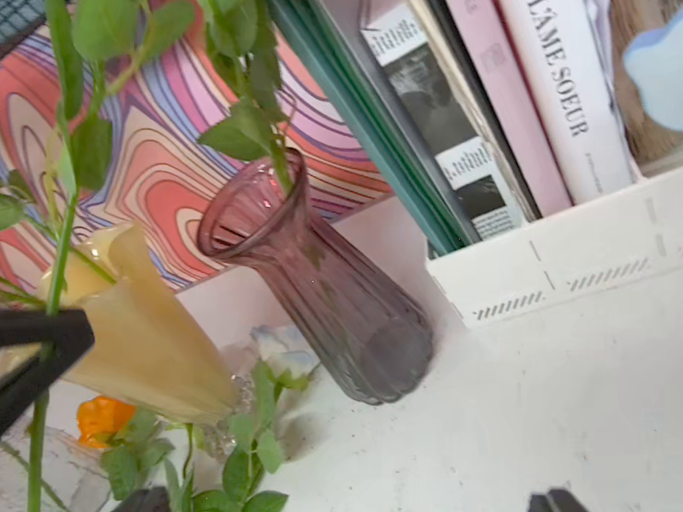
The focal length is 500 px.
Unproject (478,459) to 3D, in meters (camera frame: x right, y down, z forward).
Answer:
(0.104, 0.143, 0.377)

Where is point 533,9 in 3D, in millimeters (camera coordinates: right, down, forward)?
(114, -137, 286)

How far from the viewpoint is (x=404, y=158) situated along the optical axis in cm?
35.4

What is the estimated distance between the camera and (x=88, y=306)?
1.229ft

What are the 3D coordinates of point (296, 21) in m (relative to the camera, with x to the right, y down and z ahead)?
(-0.026, -0.128, 0.286)

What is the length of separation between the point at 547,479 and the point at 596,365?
3.40 inches

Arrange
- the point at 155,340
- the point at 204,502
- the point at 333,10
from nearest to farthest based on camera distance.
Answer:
the point at 333,10 → the point at 155,340 → the point at 204,502

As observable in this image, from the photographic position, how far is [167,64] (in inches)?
23.67

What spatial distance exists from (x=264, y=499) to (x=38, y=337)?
0.29 m

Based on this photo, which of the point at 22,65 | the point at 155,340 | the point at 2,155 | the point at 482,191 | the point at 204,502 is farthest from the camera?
the point at 2,155

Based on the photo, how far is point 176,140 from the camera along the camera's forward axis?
67.2 centimetres

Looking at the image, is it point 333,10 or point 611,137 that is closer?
point 333,10

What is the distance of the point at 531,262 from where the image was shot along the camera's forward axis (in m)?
0.39

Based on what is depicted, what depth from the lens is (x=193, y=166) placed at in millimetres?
698

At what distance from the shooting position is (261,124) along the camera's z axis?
316 millimetres

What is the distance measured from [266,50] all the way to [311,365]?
304 mm

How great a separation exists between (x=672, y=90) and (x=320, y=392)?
0.41 metres

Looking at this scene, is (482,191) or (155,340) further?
(155,340)

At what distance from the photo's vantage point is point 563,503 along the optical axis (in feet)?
0.29

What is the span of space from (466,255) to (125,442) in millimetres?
471

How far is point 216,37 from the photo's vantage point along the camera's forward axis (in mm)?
282

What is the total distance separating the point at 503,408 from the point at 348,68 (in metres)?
0.27

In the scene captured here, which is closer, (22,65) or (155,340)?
(155,340)
